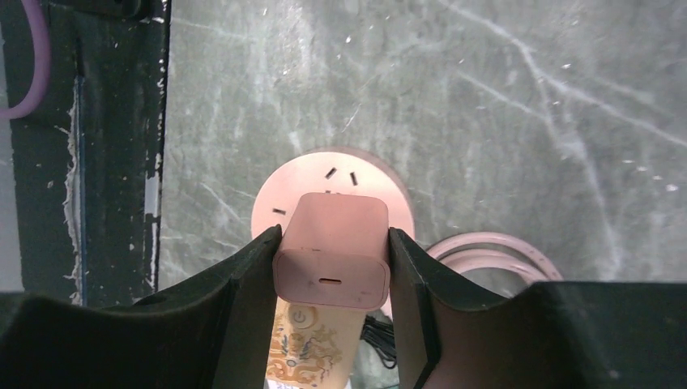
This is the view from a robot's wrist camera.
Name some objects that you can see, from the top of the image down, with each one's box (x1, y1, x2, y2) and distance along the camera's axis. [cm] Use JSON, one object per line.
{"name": "purple cable", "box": [0, 0, 50, 119], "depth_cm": 24.5}
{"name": "round pink disc", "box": [251, 150, 415, 238], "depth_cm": 17.9}
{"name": "pink cable", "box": [427, 232, 562, 284], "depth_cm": 23.0}

